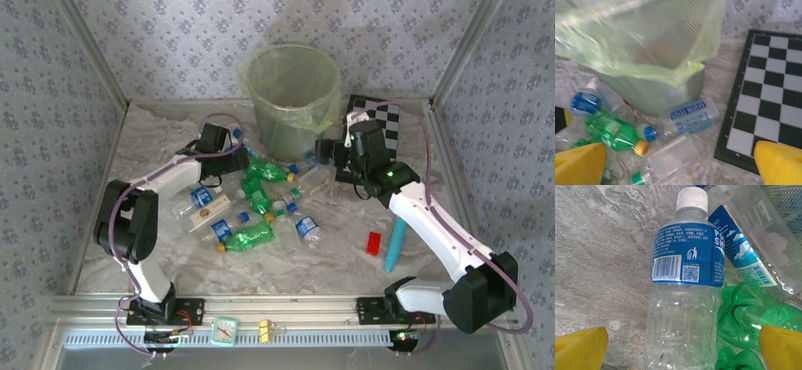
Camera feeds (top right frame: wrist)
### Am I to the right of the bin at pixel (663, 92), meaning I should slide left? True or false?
true

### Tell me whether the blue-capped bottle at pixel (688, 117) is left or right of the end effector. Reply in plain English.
Right, that's it.

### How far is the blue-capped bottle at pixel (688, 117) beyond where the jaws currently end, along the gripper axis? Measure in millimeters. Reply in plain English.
Still 180 millimetres.

